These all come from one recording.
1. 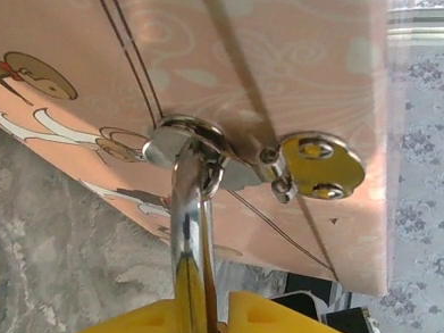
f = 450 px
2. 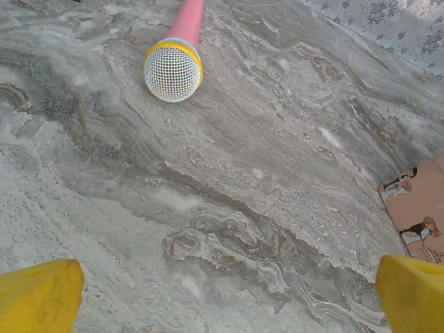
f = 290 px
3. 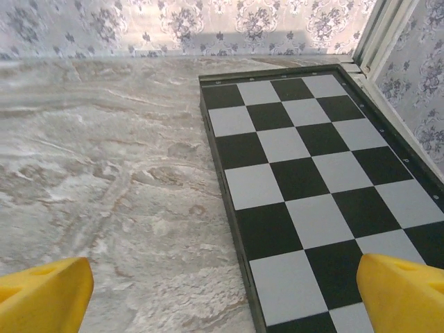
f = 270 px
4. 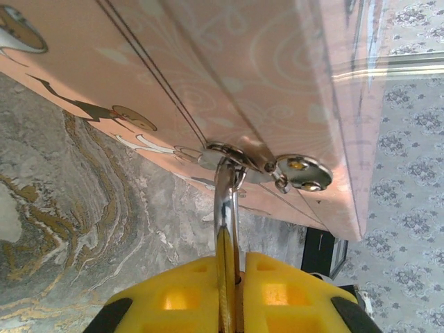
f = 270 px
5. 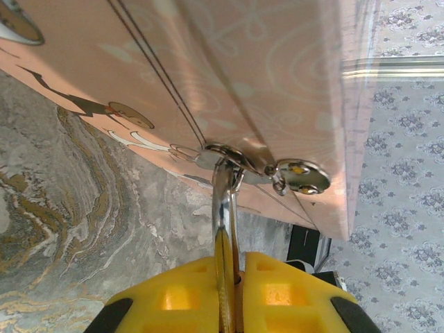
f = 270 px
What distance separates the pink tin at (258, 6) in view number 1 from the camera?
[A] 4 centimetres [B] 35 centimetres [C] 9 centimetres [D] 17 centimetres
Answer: A
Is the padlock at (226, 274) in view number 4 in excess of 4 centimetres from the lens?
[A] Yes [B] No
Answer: A
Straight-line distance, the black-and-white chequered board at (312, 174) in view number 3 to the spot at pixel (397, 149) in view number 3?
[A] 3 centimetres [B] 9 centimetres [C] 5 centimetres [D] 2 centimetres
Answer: B
